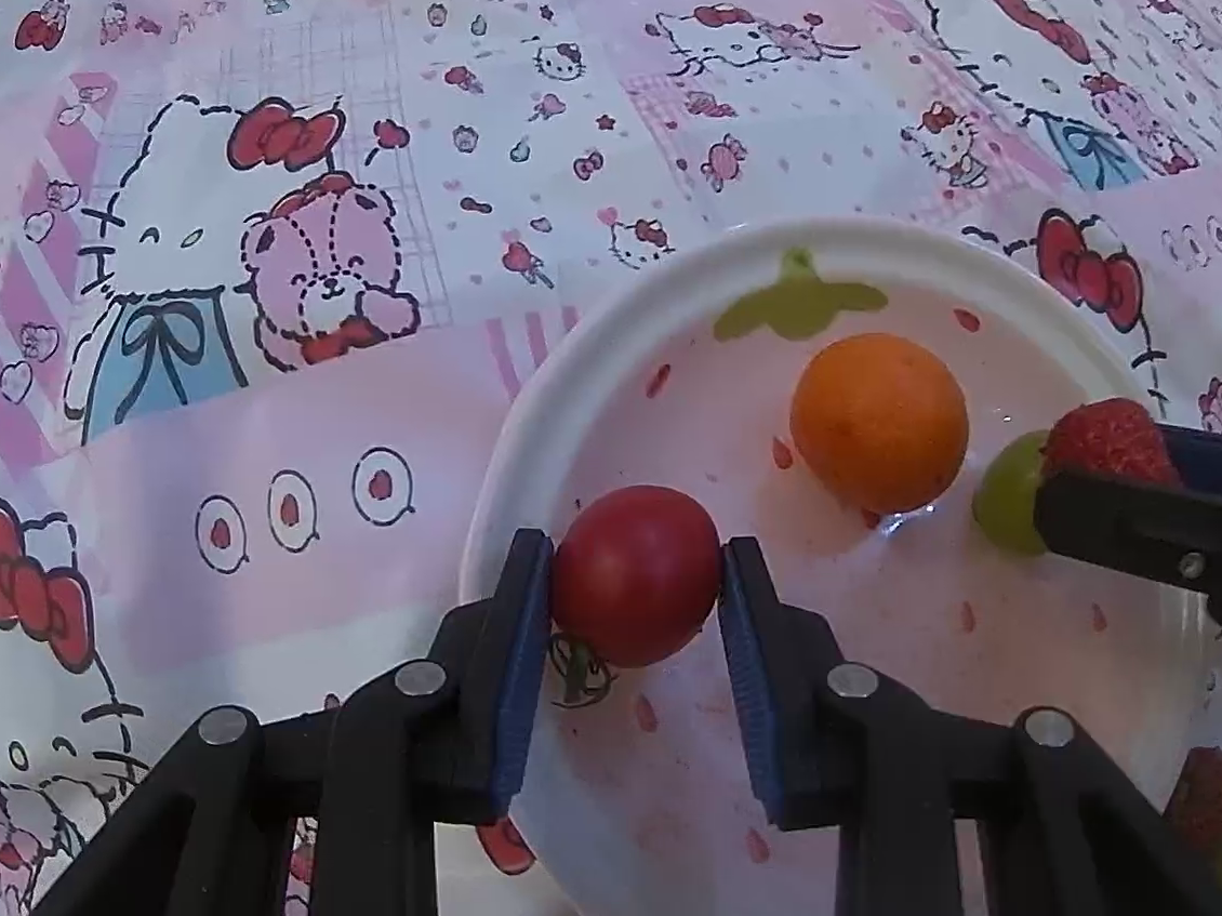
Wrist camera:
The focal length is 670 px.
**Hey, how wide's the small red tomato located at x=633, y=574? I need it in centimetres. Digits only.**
3

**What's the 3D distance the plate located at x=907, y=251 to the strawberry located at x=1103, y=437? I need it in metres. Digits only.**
0.08

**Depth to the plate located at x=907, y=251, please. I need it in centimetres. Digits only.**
17

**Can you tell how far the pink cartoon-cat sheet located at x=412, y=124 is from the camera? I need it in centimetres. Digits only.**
19

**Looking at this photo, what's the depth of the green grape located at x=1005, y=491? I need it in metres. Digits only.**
0.15

